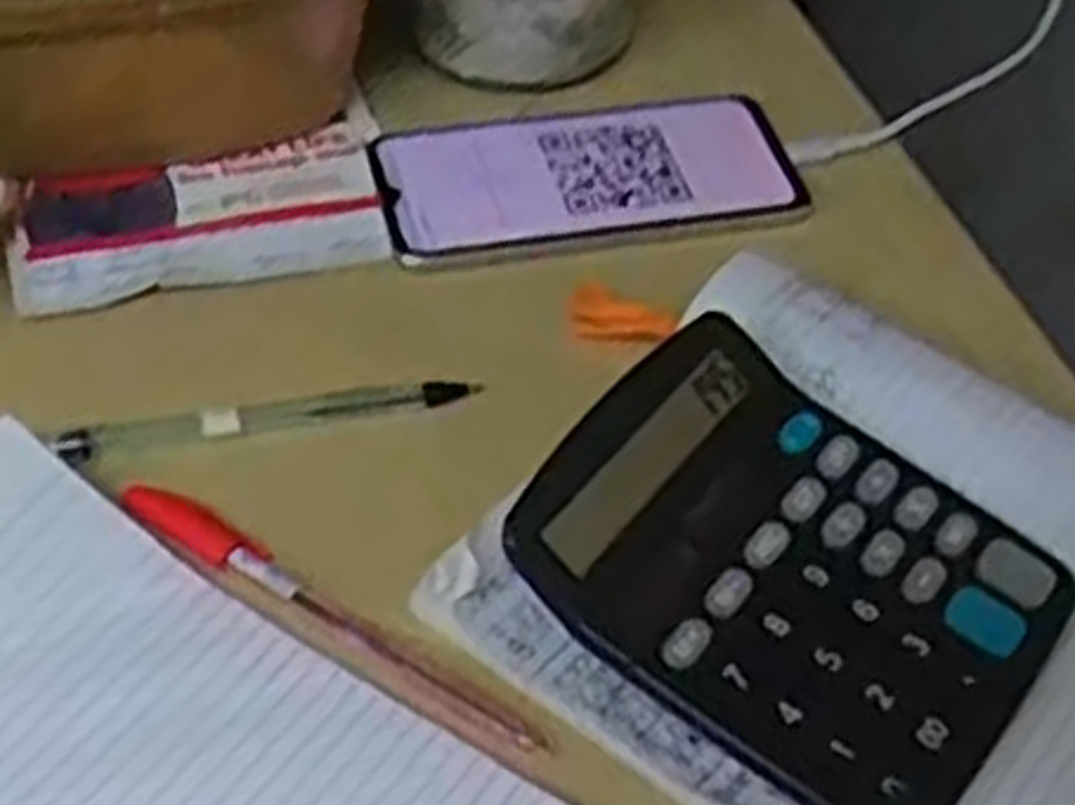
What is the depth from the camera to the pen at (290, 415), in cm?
50.3
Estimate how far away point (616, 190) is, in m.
0.583
